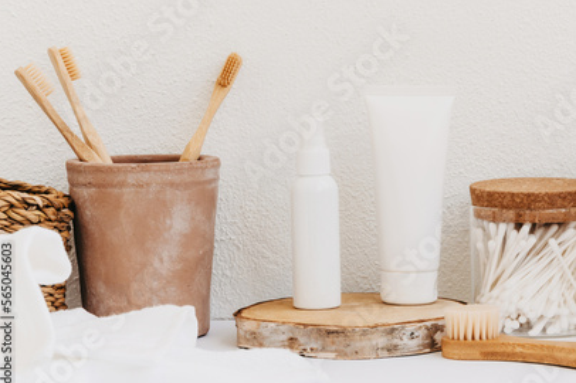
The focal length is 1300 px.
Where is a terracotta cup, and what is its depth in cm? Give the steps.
Position in the image: (145, 233)
Endpoints: (139, 156), (151, 305)
Size in pixels = √((151 − 139)² + (305 − 156)²) = 149 px
True size ≈ 11.3 cm
Depth = focal length × true size / size in pixels = 1300 × 11.3 / 149 = 98.6 cm
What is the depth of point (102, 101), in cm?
108.6
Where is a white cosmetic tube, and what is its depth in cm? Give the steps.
Position in the image: (409, 186)
Endpoints: (409, 87), (409, 302)
Size in pixels = 302 − 87 = 215 px
True size ≈ 16.6 cm
Depth = focal length × true size / size in pixels = 1300 × 16.6 / 215 = 100.4 cm
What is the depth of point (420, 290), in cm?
99.9
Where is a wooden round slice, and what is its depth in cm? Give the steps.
Position in the image: (345, 328)
Endpoints: (237, 328), (441, 328)
Size in pixels = 441 − 237 = 204 px
True size ≈ 14.8 cm
Depth = focal length × true size / size in pixels = 1300 × 14.8 / 204 = 94.3 cm
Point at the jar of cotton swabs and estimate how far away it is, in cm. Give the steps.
Position in the image: (538, 253)
Endpoints: (521, 179), (558, 335)
Size in pixels = √((558 − 521)² + (335 − 179)²) = 160 px
True size ≈ 12.0 cm
Depth = focal length × true size / size in pixels = 1300 × 12.0 / 160 = 97.5 cm
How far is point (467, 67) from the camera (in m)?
1.073
